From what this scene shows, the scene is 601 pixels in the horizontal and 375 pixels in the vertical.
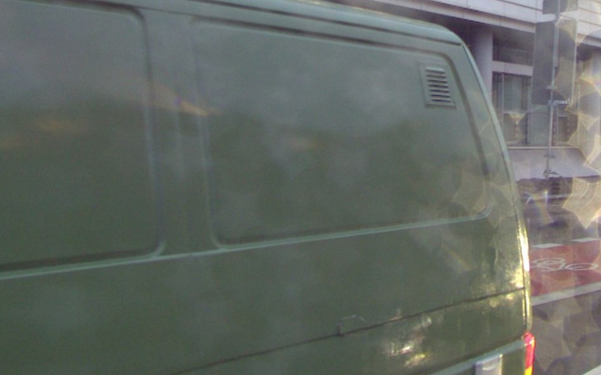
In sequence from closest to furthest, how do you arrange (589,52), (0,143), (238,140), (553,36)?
1. (0,143)
2. (238,140)
3. (553,36)
4. (589,52)

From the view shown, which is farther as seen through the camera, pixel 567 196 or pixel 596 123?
pixel 596 123

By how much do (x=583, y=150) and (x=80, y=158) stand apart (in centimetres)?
2167

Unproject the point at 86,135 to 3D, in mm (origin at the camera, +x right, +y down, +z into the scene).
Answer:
(-395, -98, 1274)

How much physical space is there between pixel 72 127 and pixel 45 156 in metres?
0.08

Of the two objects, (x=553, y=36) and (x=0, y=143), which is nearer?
(x=0, y=143)

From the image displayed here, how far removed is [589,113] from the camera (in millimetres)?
20214

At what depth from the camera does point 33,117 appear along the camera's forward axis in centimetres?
122

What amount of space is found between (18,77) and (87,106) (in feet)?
0.40

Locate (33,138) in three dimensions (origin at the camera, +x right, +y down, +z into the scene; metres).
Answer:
(-0.46, -0.09, 1.21)

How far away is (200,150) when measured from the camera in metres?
1.49

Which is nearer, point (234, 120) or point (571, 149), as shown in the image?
point (234, 120)

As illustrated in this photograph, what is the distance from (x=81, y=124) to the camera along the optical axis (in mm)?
1267

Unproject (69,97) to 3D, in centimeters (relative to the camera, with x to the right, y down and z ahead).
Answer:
(-46, -18, 137)

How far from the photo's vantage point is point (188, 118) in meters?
1.34

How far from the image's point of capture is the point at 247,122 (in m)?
1.42

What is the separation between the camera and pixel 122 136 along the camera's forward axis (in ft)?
4.65

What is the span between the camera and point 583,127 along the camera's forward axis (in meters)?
20.7

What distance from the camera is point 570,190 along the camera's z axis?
49.2 feet

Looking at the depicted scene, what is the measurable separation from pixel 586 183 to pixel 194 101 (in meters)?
18.8

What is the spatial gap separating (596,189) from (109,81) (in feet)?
57.7

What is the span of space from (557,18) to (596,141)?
24.1 feet

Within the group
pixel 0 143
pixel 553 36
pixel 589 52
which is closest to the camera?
pixel 0 143
